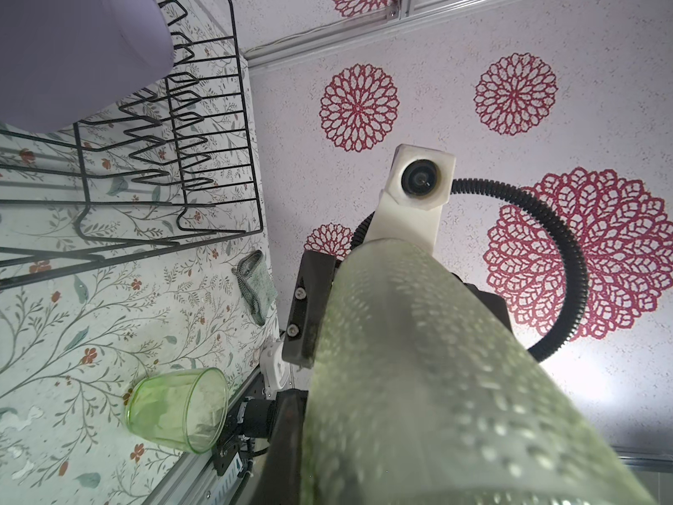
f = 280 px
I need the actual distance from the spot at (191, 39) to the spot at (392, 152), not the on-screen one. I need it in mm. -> 500 millimeters
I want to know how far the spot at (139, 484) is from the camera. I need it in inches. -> 12.4 inches
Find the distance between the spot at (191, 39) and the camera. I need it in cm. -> 49.1 centimeters
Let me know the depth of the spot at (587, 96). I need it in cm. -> 67.9 centimeters
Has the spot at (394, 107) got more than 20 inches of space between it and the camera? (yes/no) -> yes
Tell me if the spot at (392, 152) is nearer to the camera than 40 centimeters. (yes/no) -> no
